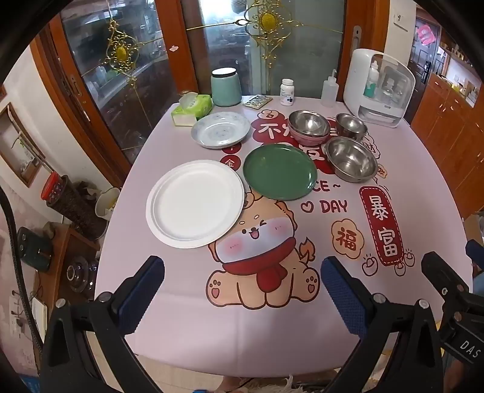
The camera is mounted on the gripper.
Input: I'm about to grab the white plate at pixel (195, 202). How wide is it in cm?
Output: 23.1 centimeters
Input: which one is more distant the white plate at pixel (195, 202) or the tissue box
Output: the tissue box
Input: Please compute the straight-line distance between the tissue box at pixel (192, 108) and the white plate at pixel (195, 202). Report lengths in cm.
Output: 34.9 centimeters
